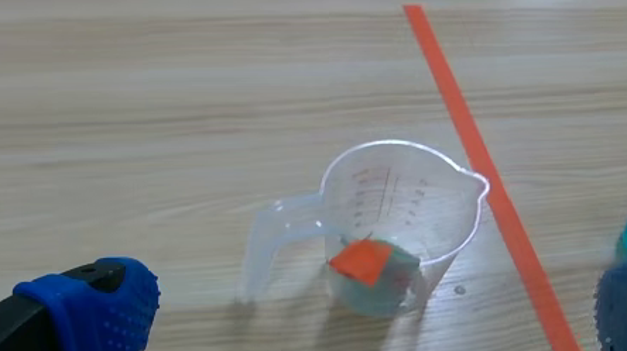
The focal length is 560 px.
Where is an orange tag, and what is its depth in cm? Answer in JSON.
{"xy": [362, 261], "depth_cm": 30.3}
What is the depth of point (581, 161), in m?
0.48
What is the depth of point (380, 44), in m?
0.54
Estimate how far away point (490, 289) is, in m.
0.40
